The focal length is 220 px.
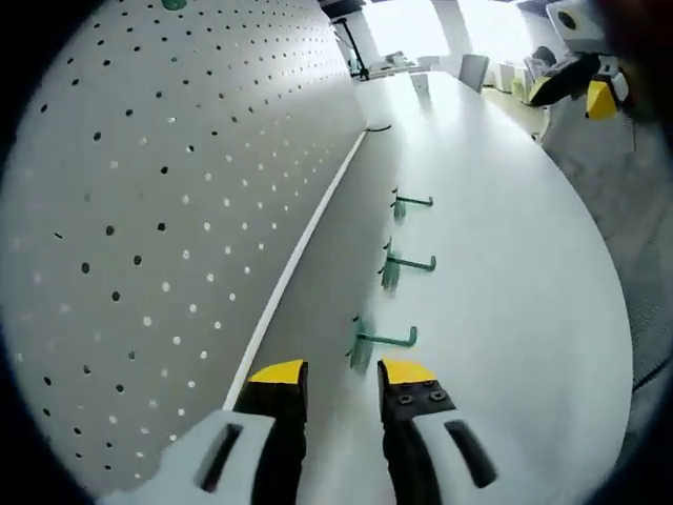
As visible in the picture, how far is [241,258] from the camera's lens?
0.166 meters

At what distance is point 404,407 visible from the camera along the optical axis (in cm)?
6.6

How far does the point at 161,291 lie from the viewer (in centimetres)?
10.3

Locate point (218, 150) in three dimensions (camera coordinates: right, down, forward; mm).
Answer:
(-92, -80, 136)

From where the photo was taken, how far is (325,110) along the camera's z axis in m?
0.279

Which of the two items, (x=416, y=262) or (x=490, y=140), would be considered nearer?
(x=416, y=262)

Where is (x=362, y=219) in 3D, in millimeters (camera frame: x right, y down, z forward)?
(24, -42, 244)

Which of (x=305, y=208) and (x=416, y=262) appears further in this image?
(x=305, y=208)

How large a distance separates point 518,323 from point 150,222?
251 millimetres

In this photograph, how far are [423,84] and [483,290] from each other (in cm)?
81.0

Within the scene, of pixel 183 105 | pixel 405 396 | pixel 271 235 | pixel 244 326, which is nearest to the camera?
pixel 405 396

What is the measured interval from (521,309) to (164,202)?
254mm

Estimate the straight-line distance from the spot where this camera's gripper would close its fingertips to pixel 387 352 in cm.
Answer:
4.3

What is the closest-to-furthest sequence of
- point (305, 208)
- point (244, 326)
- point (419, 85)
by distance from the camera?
point (244, 326), point (305, 208), point (419, 85)

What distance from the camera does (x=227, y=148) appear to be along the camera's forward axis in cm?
14.4

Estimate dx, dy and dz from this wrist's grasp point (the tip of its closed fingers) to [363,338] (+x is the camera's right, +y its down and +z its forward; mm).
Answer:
(18, 6, 25)

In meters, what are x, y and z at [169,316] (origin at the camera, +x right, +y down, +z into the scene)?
(-0.108, 0.037, 0.107)

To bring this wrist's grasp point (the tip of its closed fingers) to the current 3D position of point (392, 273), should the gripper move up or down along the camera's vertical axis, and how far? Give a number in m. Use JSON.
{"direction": "up", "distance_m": 0.037}

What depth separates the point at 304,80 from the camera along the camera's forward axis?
0.732ft

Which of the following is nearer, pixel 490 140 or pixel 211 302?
pixel 211 302

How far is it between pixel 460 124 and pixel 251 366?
519 millimetres

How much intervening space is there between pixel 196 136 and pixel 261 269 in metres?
0.124

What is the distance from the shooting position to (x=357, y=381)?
13.6 centimetres

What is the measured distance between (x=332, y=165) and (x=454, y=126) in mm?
273

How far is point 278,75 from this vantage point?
178mm

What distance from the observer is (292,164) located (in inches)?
8.72

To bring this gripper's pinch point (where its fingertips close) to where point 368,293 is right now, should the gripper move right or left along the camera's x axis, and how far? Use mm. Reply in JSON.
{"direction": "right", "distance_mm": 25}
